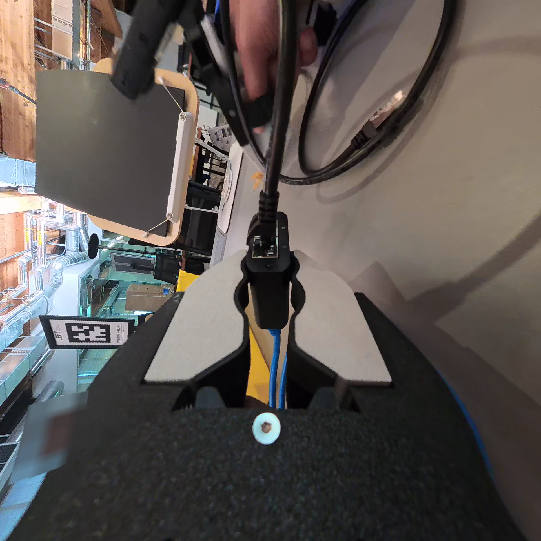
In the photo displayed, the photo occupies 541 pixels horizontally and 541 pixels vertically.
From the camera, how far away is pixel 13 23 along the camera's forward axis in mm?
3319

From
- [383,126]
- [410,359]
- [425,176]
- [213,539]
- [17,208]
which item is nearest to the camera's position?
[213,539]

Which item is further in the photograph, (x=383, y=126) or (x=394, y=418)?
(x=383, y=126)

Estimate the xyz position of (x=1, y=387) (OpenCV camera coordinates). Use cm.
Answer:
(-382.3, 166.6, 322.3)

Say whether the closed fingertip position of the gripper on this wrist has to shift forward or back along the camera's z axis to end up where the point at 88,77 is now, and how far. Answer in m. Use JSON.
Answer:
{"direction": "forward", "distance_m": 0.325}

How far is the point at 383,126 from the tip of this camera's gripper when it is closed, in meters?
0.11

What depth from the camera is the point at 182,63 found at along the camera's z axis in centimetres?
360.9

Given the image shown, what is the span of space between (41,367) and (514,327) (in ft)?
21.95

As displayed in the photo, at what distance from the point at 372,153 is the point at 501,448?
0.558ft

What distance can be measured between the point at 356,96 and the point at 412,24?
47 millimetres

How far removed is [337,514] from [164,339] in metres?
0.06

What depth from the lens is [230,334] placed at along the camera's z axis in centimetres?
7.5

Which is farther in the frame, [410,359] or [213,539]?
[410,359]

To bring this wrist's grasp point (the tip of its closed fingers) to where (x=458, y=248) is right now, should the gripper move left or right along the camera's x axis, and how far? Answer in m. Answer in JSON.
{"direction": "right", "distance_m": 0.090}

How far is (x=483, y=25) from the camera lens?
0.11m

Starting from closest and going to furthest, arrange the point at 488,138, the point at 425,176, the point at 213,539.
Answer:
the point at 213,539 → the point at 488,138 → the point at 425,176

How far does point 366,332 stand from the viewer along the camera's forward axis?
76 millimetres

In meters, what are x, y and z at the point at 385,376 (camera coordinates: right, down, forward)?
(0.032, 0.029, 0.063)

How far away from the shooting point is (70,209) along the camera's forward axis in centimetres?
409.7

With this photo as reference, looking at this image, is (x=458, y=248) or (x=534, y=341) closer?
(x=534, y=341)

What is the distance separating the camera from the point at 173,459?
0.04 m

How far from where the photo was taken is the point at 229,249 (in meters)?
0.53

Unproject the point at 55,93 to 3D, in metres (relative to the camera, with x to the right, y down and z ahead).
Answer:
(-0.486, -0.399, 0.512)

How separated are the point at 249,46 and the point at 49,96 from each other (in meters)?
0.64

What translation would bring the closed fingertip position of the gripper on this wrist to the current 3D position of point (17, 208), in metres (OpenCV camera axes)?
(-3.645, -0.880, 3.122)

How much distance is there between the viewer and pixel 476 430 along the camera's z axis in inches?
3.63
